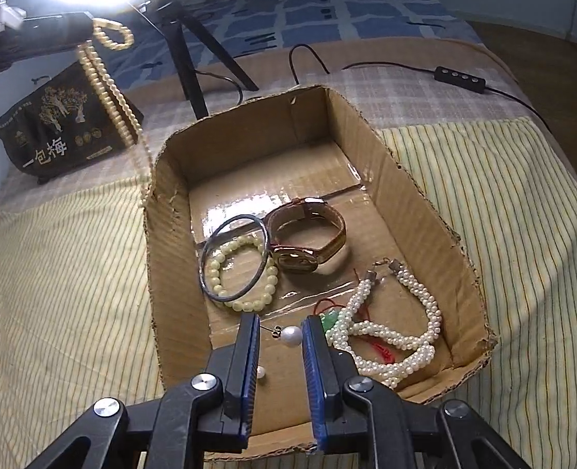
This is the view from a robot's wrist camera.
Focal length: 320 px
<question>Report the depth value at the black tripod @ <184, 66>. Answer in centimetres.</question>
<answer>32.1 centimetres</answer>
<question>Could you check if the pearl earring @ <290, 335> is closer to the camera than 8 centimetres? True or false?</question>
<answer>false</answer>
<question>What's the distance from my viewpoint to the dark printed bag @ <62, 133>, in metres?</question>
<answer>0.365 metres</answer>
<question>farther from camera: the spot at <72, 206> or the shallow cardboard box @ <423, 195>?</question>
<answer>the spot at <72, 206></answer>
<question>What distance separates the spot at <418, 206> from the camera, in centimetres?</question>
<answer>19.0 centimetres</answer>
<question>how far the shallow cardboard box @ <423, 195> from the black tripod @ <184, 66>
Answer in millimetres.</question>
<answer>301 millimetres</answer>
